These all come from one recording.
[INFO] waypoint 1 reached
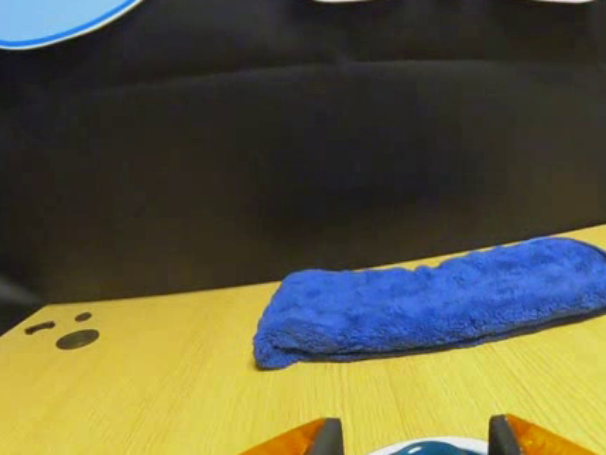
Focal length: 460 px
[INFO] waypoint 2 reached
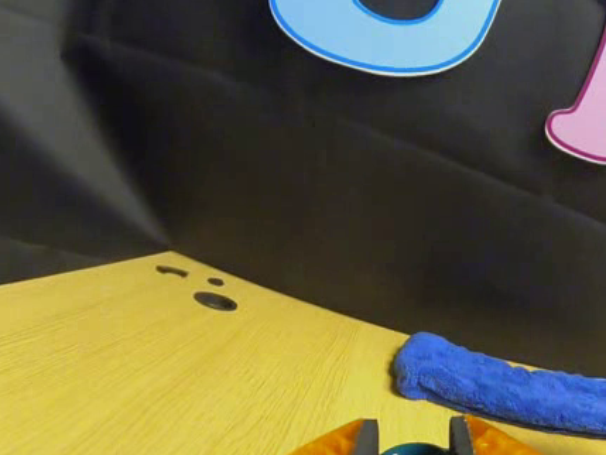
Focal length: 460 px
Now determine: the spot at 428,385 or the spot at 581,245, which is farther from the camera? The spot at 581,245
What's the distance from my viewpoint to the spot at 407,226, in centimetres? 60.5 centimetres
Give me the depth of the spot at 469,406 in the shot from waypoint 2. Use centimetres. 41.0 centimetres
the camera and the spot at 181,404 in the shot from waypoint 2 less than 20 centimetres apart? No
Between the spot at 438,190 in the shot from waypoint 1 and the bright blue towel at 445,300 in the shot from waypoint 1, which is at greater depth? The spot at 438,190 in the shot from waypoint 1
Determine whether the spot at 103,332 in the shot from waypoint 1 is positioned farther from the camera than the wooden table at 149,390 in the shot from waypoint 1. Yes
